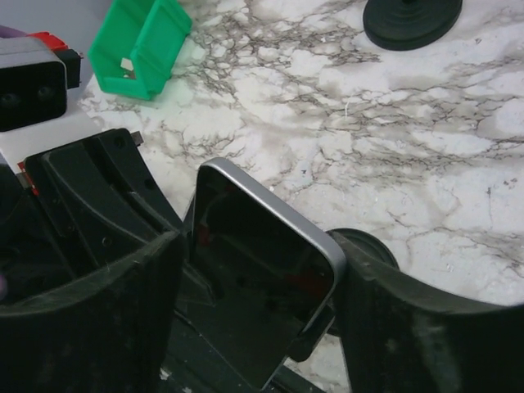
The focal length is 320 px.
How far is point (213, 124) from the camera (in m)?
0.48
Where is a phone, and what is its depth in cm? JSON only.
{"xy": [272, 268], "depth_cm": 13.3}
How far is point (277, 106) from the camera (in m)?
0.44
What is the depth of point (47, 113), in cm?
18.9
